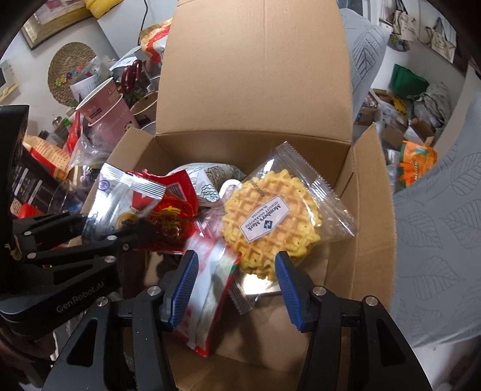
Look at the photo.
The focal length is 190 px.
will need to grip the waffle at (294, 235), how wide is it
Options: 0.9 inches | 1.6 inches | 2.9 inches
2.9 inches

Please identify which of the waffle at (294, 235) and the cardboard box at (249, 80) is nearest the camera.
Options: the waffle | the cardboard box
the waffle

